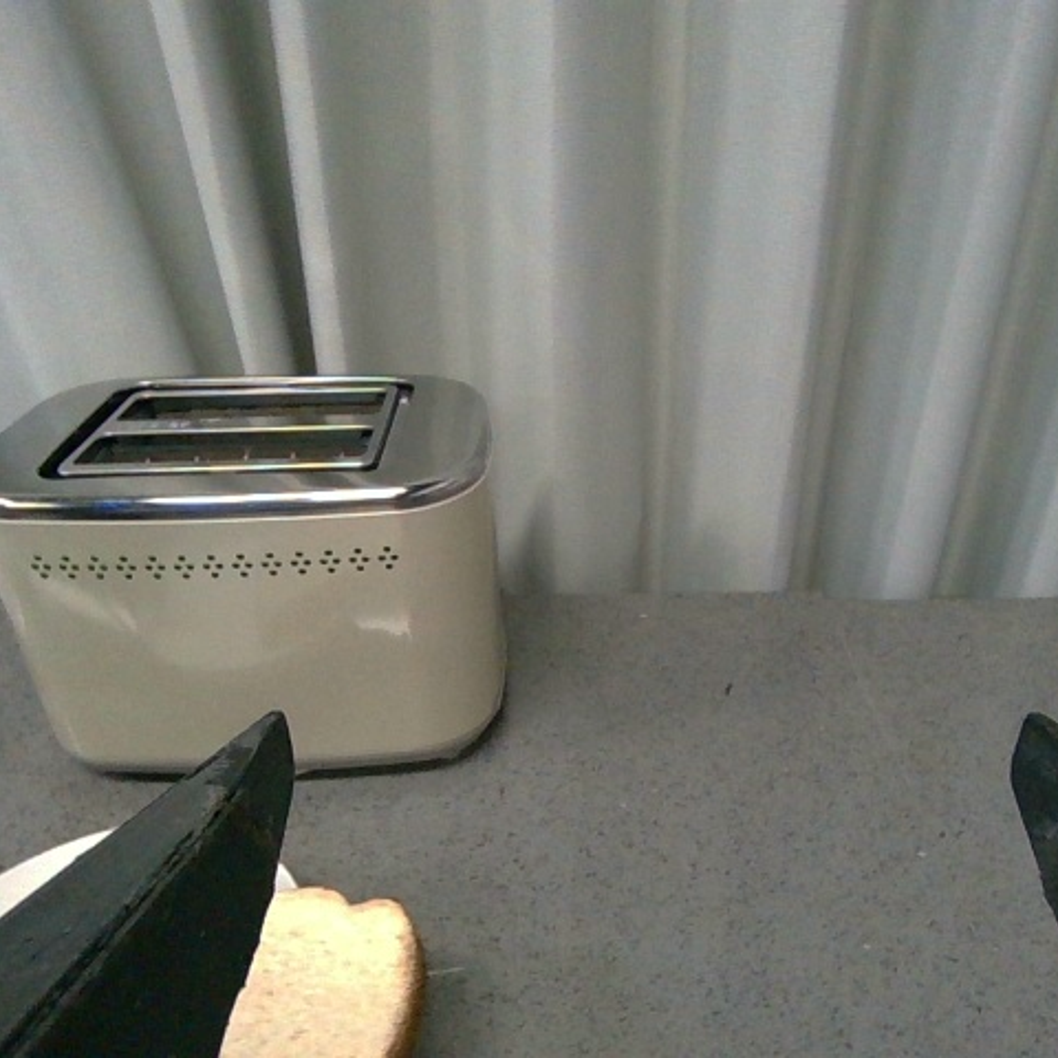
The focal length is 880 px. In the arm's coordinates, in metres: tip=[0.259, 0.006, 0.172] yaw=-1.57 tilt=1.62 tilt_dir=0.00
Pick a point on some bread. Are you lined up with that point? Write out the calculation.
Bread: pixel (331, 973)
Going straight down, the gripper lands: below the picture
Gap right in the picture ≈ -0.098 m
Gap up in the picture ≈ 0.128 m
Picture right, in the arm's axes = (cos(yaw), sin(yaw)) = (cos(-1.57), sin(-1.57)) = (0.001, -1.000)
Picture up, in the arm's axes = (-sin(yaw), cos(yaw)) = (1.000, 0.001)
Move = gap right × picture right + gap up × picture up = -0.098 × (0.001, -1.000) + 0.128 × (1.000, 0.001) = (0.128, 0.098) m
New position = tip + move = (0.259, 0.006) + (0.128, 0.098) = (0.387, 0.104) m
Distance to move = √(0.128² + 0.098²) = 0.161 m
Lined up (within 0.02 m)? 0.161 ≥ 0.02, so no
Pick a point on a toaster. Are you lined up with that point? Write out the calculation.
Toaster: pixel (245, 574)
Going straight down, the gripper lands: below the picture
Gap right in the picture ≈ -0.161 m
Gap up in the picture ≈ 0.277 m
Picture right, in the arm's axes = (cos(yaw), sin(yaw)) = (cos(-1.57), sin(-1.57)) = (0.001, -1.000)
Picture up, in the arm's axes = (-sin(yaw), cos(yaw)) = (1.000, 0.001)
Move = gap right × picture right + gap up × picture up = -0.161 × (0.001, -1.000) + 0.277 × (1.000, 0.001) = (0.277, 0.161) m
New position = tip + move = (0.259, 0.006) + (0.277, 0.161) = (0.536, 0.167) m
Distance to move = √(0.277² + 0.161²) = 0.320 m
Lined up (within 0.02 m)? 0.320 ≥ 0.02, so no
